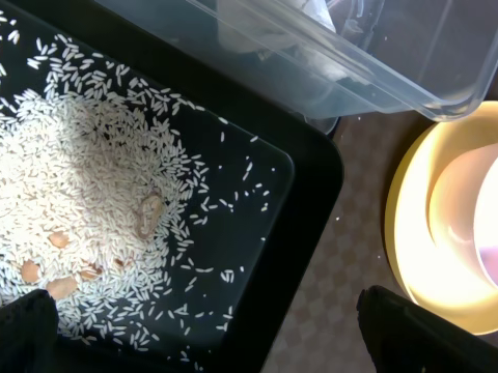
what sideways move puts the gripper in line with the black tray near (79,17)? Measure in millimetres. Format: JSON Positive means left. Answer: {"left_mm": 68}
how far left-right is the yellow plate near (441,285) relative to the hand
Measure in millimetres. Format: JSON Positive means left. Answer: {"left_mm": -197}
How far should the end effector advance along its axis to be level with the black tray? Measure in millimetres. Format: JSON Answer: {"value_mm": 132}
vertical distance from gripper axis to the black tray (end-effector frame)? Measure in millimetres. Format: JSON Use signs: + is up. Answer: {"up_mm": 75}
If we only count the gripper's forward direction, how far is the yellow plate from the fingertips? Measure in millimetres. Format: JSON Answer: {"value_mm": 143}
